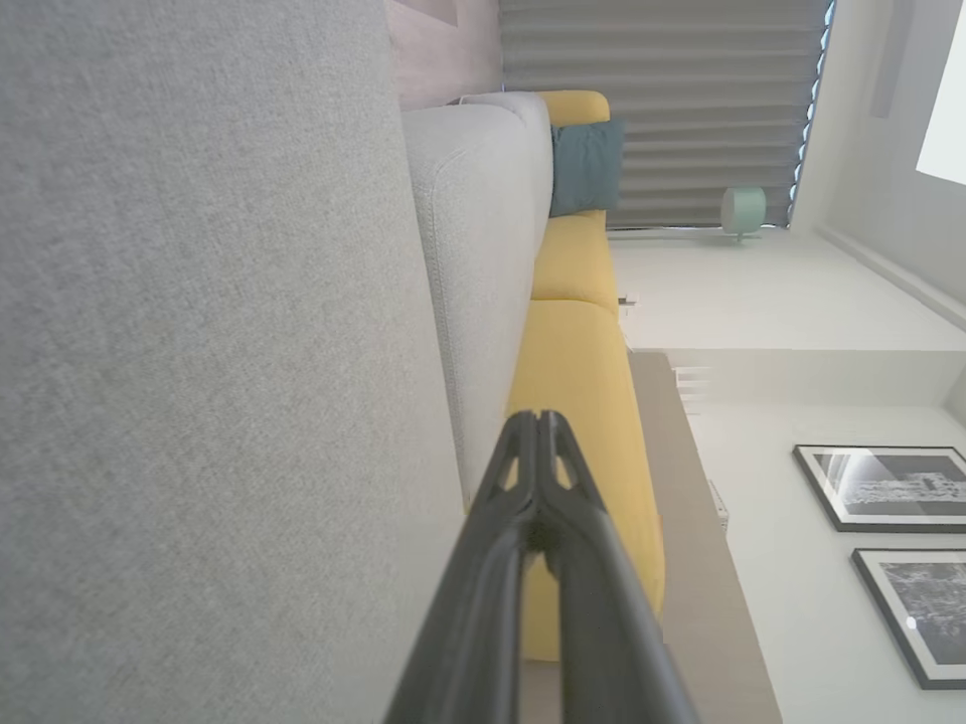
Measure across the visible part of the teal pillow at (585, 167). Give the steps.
Real size ~ 42.3 cm
Edges: (585, 209), (587, 124)
Size in the image = sqrt((587 - 585)**2 + (209 - 124)**2) = 85 px
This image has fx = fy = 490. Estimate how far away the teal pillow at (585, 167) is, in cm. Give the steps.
Depth = focal length * real size / size in the image = 490 * 42.3 / 85 = 243.8 cm
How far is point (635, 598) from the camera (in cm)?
6.4
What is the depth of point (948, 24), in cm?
237.2
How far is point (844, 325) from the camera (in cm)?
224.1
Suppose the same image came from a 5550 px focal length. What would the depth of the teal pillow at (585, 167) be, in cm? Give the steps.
Depth = focal length * real size / size in the image = 5550 * 42.3 / 85 = 2761.9 cm
